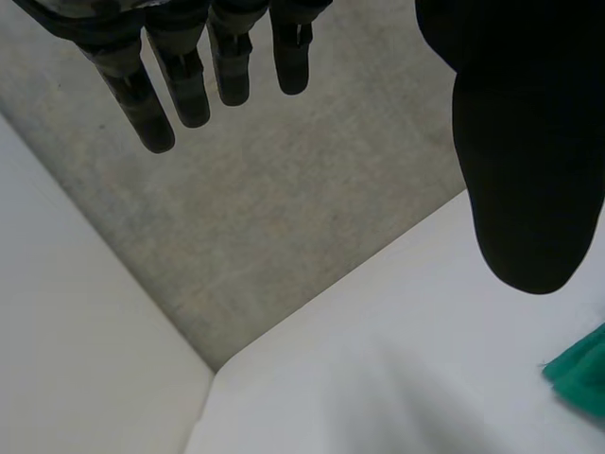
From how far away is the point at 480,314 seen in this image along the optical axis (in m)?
0.340

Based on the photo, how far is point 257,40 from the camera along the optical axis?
634 mm

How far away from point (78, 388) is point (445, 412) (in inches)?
15.14

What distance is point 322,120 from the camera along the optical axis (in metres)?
0.660

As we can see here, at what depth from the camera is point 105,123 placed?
2.092ft

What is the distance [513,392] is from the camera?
0.822 ft

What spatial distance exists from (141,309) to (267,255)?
234mm

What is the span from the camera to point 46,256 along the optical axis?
0.505 metres

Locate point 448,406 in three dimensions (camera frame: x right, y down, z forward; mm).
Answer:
(108, 131, 275)

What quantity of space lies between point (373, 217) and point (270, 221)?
0.626 feet

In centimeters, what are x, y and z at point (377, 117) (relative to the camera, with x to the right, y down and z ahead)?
(13.3, -20.2, 66.5)

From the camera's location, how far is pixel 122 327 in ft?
1.801

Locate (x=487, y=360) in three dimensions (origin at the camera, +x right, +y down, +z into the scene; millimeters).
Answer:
(144, 102, 289)

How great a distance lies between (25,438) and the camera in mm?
330

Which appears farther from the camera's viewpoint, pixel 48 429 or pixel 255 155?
pixel 255 155

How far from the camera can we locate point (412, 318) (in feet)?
1.341

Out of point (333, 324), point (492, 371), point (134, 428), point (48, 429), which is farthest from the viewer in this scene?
point (333, 324)

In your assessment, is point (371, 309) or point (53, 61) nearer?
point (371, 309)

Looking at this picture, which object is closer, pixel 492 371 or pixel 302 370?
pixel 492 371

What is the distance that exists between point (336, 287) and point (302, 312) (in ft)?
0.249

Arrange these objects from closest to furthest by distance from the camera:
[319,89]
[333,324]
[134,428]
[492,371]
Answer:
1. [492,371]
2. [134,428]
3. [333,324]
4. [319,89]

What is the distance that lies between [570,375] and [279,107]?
0.562 meters

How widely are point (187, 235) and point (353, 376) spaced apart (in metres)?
0.416
